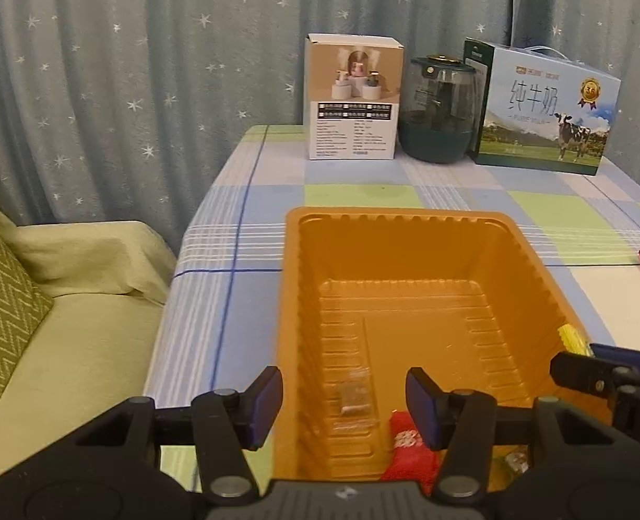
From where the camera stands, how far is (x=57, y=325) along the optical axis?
2.433ft

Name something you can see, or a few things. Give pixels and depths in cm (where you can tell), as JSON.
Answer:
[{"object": "clear-wrapped snack", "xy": [353, 399]}, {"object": "orange tray", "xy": [398, 224], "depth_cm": 34.3}, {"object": "dark glass jar", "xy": [439, 107]}, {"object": "milk carton", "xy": [544, 112], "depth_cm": 53.6}, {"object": "white box", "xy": [353, 102], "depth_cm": 53.4}, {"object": "red packet", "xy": [411, 446], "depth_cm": 21.0}]

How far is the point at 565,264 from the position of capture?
1.277 ft

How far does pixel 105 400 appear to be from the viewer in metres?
0.60

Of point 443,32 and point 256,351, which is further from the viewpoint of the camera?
point 443,32

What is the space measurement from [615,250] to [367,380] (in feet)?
1.30

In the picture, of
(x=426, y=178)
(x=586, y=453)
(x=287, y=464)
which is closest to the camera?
(x=586, y=453)

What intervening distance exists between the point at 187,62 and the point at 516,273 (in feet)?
2.35

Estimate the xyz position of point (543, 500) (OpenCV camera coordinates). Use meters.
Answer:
(0.036, 0.039, 0.047)

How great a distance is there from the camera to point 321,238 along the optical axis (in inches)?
13.59

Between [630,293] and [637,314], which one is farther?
[630,293]

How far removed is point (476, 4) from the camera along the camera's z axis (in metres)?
0.56

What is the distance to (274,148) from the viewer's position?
622 mm

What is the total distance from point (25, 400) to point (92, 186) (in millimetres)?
546

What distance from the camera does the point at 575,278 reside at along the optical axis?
0.37m

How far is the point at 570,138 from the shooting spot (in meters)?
0.56

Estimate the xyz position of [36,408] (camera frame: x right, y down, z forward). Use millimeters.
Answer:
(-559, 276, 569)

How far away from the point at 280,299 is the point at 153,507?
207 mm
